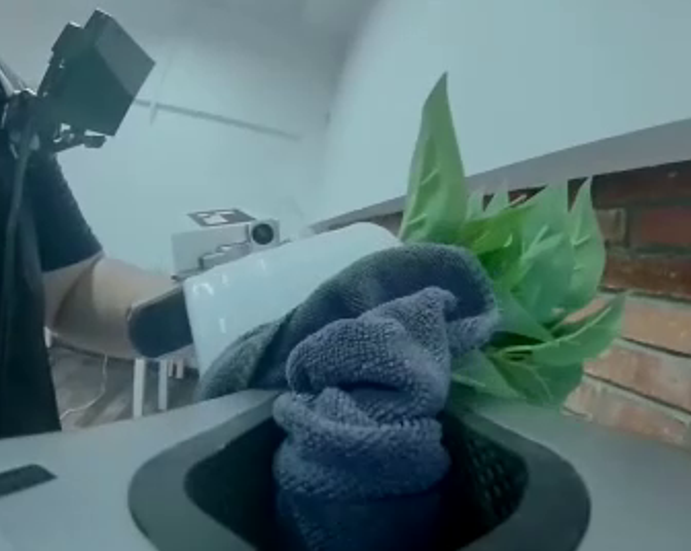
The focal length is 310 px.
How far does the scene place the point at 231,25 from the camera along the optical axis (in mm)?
2152

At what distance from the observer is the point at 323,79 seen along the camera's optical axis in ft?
7.84

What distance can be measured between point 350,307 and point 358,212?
1.11 meters

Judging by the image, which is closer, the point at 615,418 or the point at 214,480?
the point at 214,480

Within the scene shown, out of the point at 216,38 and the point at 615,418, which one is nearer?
the point at 615,418

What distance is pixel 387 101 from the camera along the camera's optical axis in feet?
3.17

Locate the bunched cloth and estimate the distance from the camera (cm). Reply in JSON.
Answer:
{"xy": [367, 418], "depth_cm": 7.8}

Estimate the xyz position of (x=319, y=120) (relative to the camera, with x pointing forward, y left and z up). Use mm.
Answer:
(2449, 229, 1325)

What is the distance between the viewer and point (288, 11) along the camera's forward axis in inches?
83.78

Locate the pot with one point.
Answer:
(288,280)

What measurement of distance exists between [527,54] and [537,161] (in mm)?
170

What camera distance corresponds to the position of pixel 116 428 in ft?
0.22

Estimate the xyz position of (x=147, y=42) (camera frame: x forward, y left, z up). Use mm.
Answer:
(2040, 1799, 2012)

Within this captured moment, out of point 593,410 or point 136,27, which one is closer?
point 593,410

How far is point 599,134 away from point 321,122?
2551 millimetres

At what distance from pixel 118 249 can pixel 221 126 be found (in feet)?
4.42

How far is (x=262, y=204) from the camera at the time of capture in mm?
2475

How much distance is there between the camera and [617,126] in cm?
21.4

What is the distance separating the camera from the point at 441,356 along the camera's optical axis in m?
0.09
